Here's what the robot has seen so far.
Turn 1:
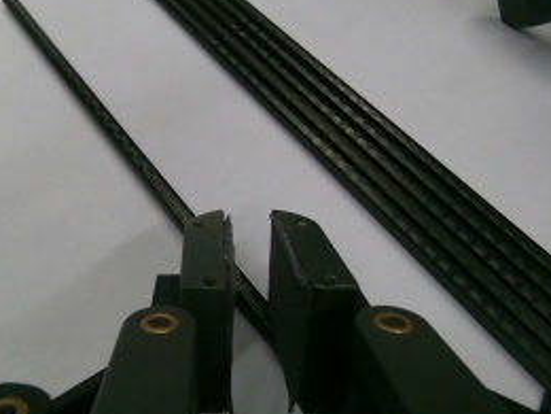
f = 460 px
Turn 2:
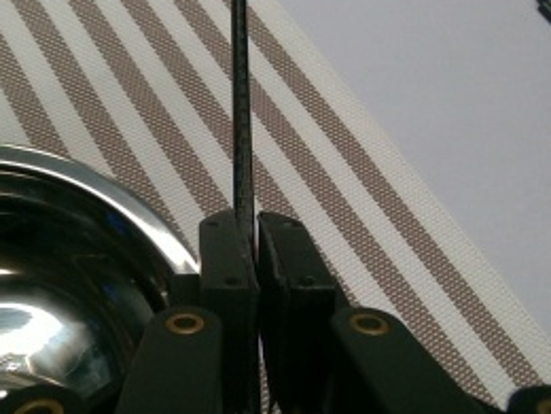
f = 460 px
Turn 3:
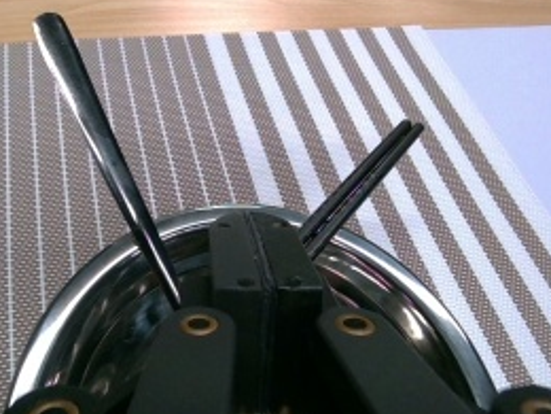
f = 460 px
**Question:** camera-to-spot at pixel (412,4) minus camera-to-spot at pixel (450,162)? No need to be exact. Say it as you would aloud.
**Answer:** four inches

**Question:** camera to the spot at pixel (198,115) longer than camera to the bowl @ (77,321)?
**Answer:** yes

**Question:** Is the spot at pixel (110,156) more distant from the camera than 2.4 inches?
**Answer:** yes

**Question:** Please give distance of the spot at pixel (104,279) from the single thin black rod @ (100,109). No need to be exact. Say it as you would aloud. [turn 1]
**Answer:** two inches

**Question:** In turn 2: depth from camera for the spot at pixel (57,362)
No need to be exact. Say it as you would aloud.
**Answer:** five inches

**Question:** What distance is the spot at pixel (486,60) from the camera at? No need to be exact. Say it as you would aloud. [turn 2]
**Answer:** ten inches

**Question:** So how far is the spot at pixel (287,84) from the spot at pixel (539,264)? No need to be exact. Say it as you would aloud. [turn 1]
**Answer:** three inches

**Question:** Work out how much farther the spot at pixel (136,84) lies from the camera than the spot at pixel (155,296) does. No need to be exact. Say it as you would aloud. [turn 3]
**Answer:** four inches

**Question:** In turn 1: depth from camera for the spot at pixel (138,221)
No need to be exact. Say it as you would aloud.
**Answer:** five inches

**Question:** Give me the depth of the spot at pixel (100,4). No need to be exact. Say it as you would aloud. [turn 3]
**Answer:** twelve inches

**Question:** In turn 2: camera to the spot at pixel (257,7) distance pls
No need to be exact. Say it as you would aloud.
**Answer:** nine inches

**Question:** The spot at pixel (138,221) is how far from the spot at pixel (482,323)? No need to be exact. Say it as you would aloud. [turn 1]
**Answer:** four inches

